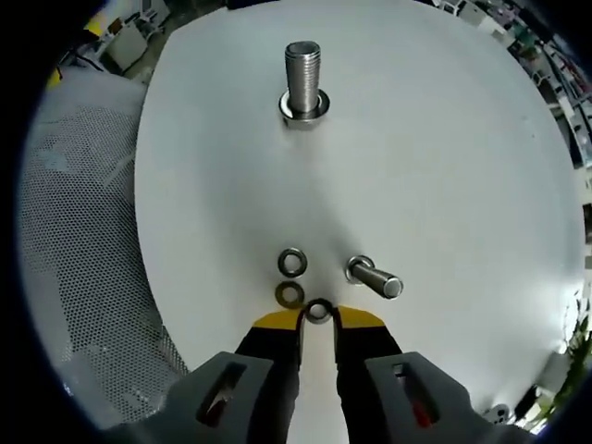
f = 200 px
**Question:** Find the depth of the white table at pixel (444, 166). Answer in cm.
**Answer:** 14 centimeters

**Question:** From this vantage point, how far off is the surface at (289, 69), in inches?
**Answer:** 3 inches

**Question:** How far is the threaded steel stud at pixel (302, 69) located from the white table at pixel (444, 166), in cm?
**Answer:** 14 centimeters

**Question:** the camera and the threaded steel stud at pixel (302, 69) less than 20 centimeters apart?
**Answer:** yes

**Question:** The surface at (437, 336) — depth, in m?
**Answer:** 0.12 meters

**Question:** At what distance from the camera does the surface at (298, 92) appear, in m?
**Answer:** 0.10 meters

